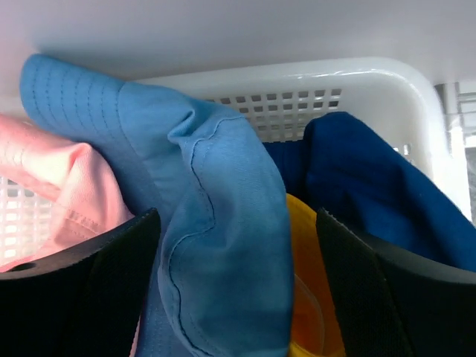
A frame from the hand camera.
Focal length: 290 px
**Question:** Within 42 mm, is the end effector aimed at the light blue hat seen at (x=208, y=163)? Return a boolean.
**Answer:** true

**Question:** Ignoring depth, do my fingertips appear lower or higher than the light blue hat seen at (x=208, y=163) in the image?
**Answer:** lower

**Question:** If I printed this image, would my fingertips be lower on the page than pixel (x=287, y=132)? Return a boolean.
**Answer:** true

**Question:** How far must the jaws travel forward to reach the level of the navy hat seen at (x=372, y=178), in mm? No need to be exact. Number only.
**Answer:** 18

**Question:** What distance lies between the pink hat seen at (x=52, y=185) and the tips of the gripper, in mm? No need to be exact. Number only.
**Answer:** 122

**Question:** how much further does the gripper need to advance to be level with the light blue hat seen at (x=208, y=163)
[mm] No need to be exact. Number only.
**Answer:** 8

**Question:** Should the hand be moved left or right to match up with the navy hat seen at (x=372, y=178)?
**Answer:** right

